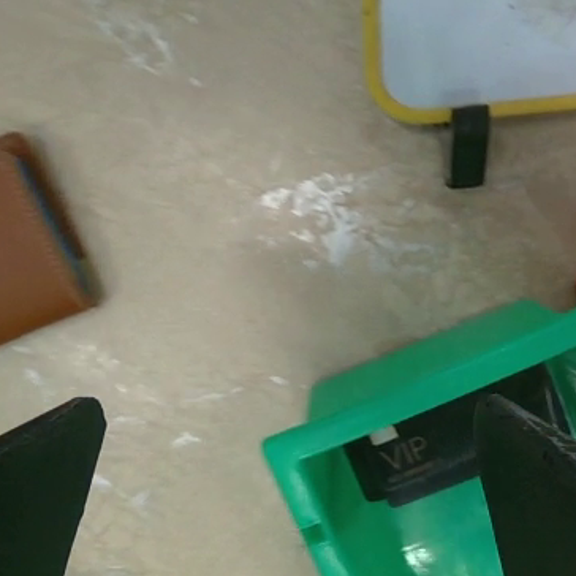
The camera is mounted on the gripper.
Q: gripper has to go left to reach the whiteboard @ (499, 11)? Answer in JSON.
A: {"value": false}
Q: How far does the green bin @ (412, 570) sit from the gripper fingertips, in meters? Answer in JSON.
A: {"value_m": 0.177}
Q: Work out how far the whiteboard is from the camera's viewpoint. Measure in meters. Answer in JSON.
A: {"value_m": 0.197}
